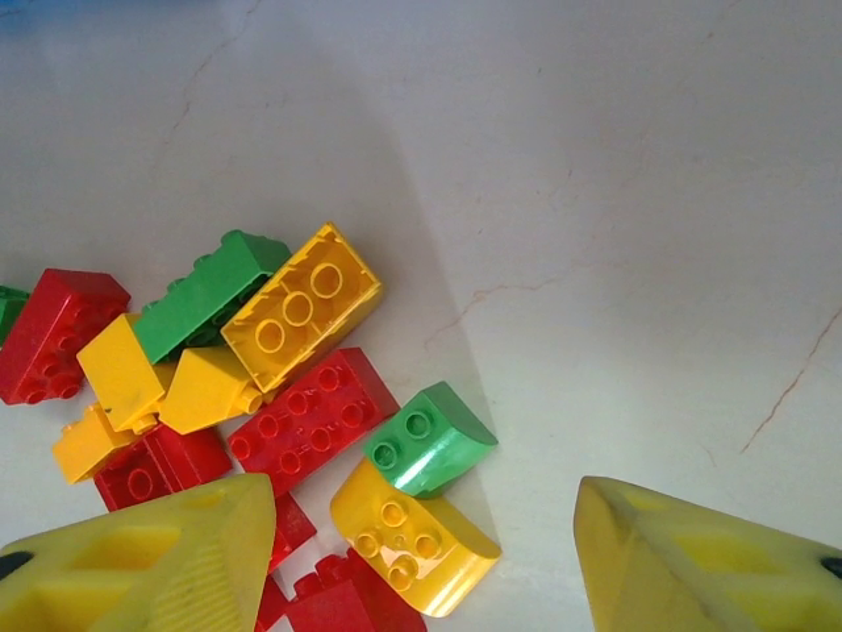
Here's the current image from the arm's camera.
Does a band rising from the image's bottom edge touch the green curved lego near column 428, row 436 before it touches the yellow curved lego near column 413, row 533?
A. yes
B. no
B. no

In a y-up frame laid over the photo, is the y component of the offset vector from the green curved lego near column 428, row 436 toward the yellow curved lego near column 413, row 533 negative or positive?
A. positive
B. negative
B. negative

